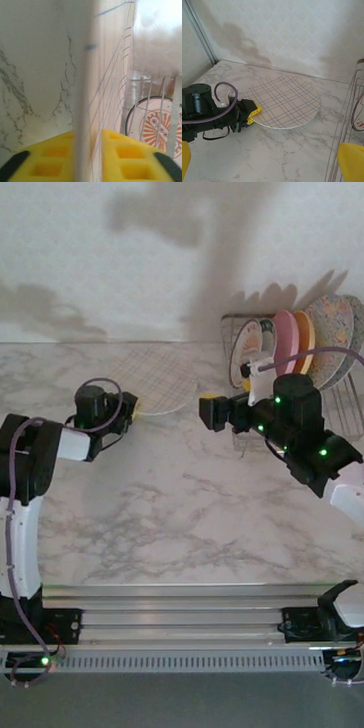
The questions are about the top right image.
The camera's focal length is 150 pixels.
Measured sideways from the fingers, the position of the checked plate @ (287, 100) is 7.9 centimeters to the right.
The forward distance from the fingertips along the gripper's axis to the checked plate @ (287, 100) is 37.6 centimeters.
